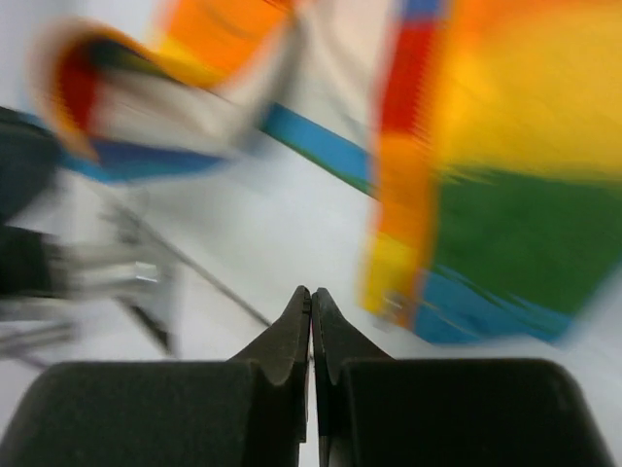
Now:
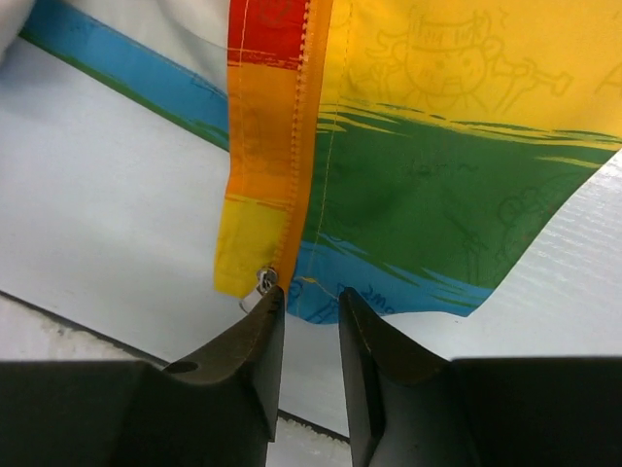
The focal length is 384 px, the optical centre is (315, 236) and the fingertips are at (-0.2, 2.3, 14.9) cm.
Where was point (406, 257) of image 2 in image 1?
[502, 287]
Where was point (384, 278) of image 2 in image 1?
[481, 303]
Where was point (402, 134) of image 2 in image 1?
[499, 183]
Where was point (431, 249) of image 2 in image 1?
[522, 280]
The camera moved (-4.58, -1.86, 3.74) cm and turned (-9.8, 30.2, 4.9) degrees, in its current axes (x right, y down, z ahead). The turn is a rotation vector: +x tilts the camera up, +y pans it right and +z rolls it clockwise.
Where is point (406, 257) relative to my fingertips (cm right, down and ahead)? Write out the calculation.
In image 1: (502, 287)
Lens distortion: small
Without the rotation = (502, 287) rotated by (9.8, -30.2, -4.9) degrees = (287, 212)
Shift in x = 287 - 406 = -119 px
Pixels from centre = 287 - 315 = -28 px
Depth = (focal length * move right - pixels from centre * move ahead) / shift = (384 * (-4.58) - (-28) * 3.74) / (-119) = (-1758.72 - (-104.72)) / (-119) = -1654 / (-119) = 13.9 cm
Right of the camera = (x - centre x) * depth / focal length = (406 - 315) * 13.9 / 384 = 3.3 cm
Down from the camera = (y - centre y) * depth / focal length = (257 - 236) * 13.9 / 384 = 0.8 cm
From the fingertips = (right, down, depth) - fingertips = (3.3, 0.8, 13.9) - (-0.2, 2.3, 14.9) = (3.5, -1.5, -1.0) cm
Between the fingers? maybe
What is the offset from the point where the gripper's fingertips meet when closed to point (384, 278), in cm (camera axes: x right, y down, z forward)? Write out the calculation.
In image 1: (481, 303)
Lens distortion: small
Without the rotation = (481, 303) rotated by (9.8, -30.2, -4.9) degrees = (270, 228)
Shift in x = 270 - 384 = -114 px
Pixels from centre = 270 - 315 = -45 px
Depth = (focal length * move right - pixels from centre * move ahead) / shift = (384 * (-4.58) - (-45) * 3.74) / (-114) = (-1758.72 - (-168.3)) / (-114) = -1590.42 / (-114) = 14.0 cm
Right of the camera = (x - centre x) * depth / focal length = (384 - 315) * 14.0 / 384 = 2.5 cm
Down from the camera = (y - centre y) * depth / focal length = (278 - 236) * 14.0 / 384 = 1.5 cm
From the fingertips = (right, down, depth) - fingertips = (2.5, 1.5, 14.0) - (-0.2, 2.3, 14.9) = (2.7, -0.8, -0.9) cm
Between the fingers? maybe
